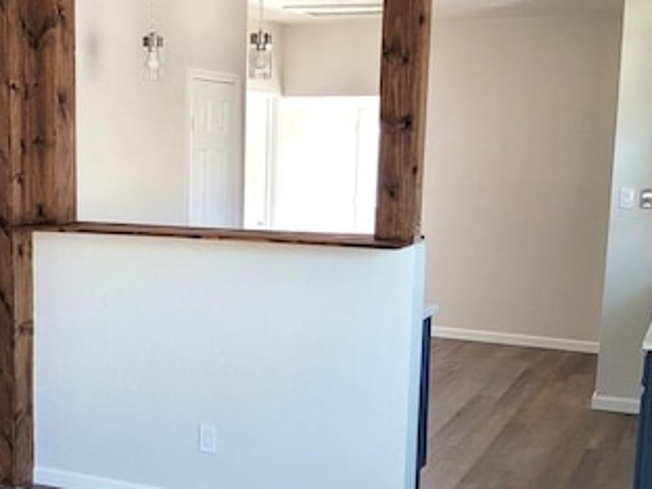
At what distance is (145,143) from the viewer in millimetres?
5180

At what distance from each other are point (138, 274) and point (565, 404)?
3.14m

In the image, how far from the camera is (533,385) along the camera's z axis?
6338mm

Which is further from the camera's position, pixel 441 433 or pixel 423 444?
pixel 441 433

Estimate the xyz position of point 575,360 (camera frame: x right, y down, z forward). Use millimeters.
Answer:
(1883, 888, 7133)

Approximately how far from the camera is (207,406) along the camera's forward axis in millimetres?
3923

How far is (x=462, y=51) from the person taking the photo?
757cm

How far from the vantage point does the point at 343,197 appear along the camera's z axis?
8447 mm

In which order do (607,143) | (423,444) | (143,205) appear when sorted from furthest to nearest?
(607,143)
(143,205)
(423,444)

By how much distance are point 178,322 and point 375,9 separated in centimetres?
404

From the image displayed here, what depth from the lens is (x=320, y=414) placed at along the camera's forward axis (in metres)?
3.74

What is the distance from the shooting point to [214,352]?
12.8 feet

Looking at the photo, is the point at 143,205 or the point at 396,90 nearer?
the point at 396,90

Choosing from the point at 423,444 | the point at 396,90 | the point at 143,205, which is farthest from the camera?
the point at 143,205

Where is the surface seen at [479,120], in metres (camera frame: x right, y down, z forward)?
(1.22, -1.00, 7.59)

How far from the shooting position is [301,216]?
28.1ft

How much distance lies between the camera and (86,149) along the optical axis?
15.3 feet

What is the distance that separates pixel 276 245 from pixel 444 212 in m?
4.22

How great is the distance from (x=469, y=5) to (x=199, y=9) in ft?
7.02

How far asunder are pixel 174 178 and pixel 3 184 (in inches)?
62.7

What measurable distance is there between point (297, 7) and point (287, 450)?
421cm

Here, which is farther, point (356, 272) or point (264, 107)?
point (264, 107)

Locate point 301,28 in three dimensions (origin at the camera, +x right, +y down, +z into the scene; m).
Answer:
(-0.22, -1.90, 8.19)
